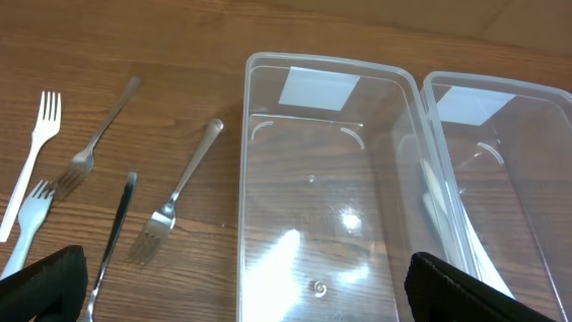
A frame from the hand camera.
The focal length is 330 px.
Q1. What's the fingertip-to-target distance if the target is the white plastic fork near x=48, y=124?
A1. It measures 37.5 cm.

